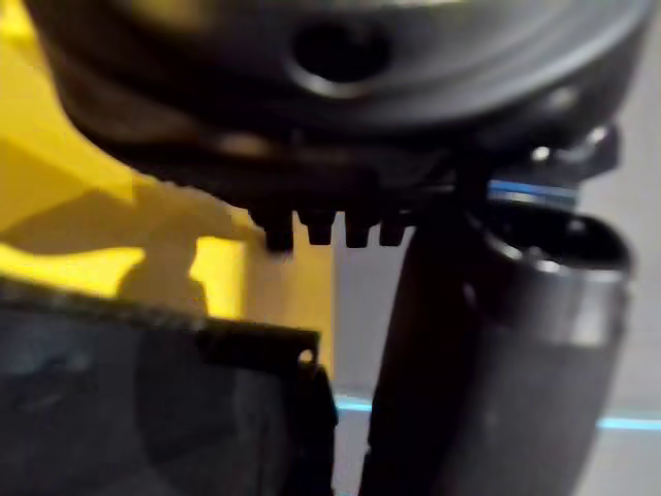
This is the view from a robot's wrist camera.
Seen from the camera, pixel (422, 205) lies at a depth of 7 cm.
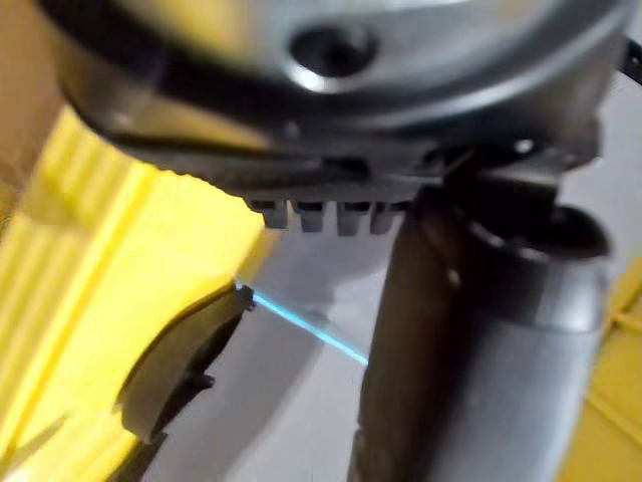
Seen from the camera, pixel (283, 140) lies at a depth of 5 cm.
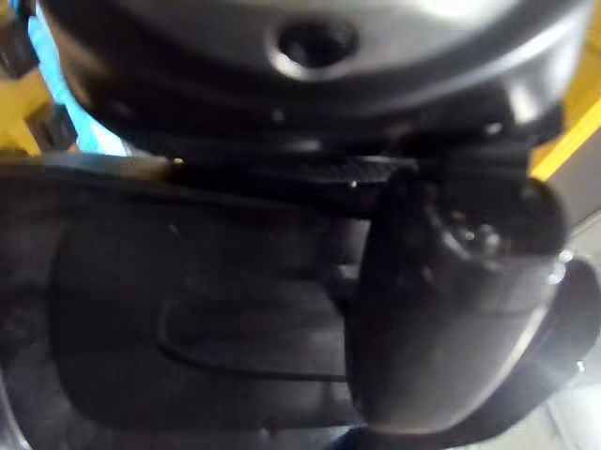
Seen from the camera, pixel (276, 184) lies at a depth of 8 cm.
